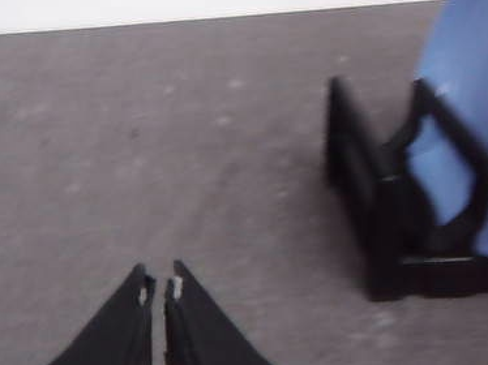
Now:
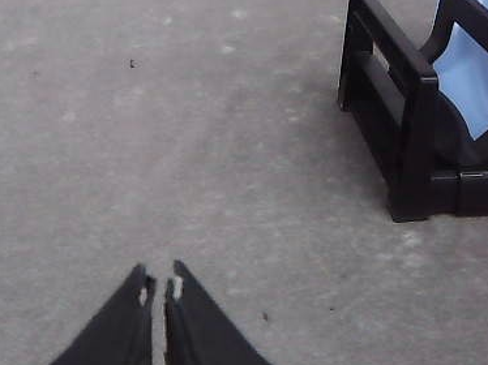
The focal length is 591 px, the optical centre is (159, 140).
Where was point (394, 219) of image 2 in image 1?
[369, 299]
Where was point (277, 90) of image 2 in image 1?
[268, 164]
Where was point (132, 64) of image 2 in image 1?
[134, 134]
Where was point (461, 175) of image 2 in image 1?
[428, 260]
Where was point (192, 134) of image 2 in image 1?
[187, 208]
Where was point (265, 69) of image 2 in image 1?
[258, 142]
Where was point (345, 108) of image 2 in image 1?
[329, 184]
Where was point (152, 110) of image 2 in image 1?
[151, 181]
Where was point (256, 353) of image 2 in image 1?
on the gripper
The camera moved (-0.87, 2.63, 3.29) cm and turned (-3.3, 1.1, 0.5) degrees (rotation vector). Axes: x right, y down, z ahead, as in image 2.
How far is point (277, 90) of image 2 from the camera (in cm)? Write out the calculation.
In image 1: (268, 164)
Lens distortion: small
Without the rotation = (268, 164) rotated by (3.3, -1.1, -0.5) degrees = (256, 129)
Disparity in y = 129 - 90 = 39 px
Pixels from centre = 129 - 140 = -11 px
Depth = (focal length · move down - pixels from centre · move ahead) / disparity = (591 · 2.63 - (-11) · 3.29) / 39 = (1554.33 - (-36.19)) / 39 = 1590.52 / 39 = 40.8 cm
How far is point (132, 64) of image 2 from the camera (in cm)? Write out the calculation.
In image 1: (134, 134)
Lens distortion: small
Without the rotation = (134, 134) rotated by (3.3, -1.1, -0.5) degrees = (122, 100)
Disparity in y = 100 - 64 = 36 px
Pixels from centre = 100 - 140 = -40 px
Depth = (focal length · move down - pixels from centre · move ahead) / disparity = (591 · 2.63 - (-40) · 3.29) / 36 = (1554.33 - (-131.6)) / 36 = 1685.93 / 36 = 46.8 cm
